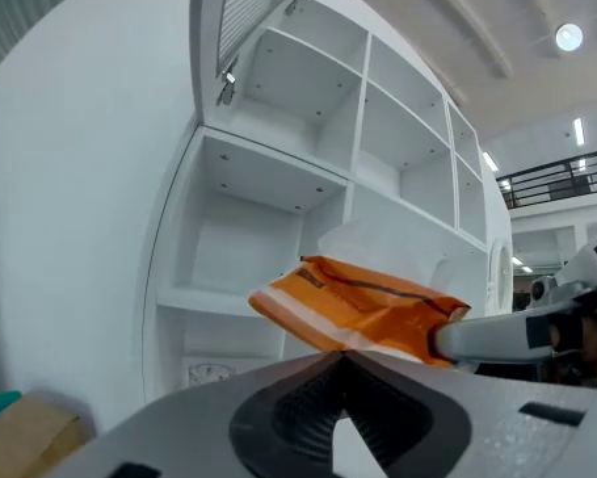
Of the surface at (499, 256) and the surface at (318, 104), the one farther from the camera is the surface at (499, 256).
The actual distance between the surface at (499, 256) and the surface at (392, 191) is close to 1241 mm.
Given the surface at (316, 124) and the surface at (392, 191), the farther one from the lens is the surface at (392, 191).
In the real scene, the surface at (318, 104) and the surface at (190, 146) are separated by 441 mm, point to point.
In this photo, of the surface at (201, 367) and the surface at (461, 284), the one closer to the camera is the surface at (201, 367).
